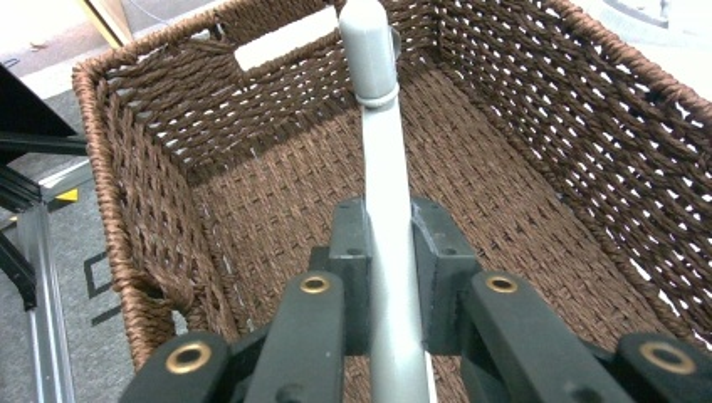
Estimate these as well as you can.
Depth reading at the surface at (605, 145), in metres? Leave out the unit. 0.211
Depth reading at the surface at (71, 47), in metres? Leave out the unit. 1.520
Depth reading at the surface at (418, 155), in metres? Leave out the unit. 0.295
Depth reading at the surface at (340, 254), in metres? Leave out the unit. 0.078
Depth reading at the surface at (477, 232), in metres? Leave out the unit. 0.261
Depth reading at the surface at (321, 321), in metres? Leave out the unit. 0.061
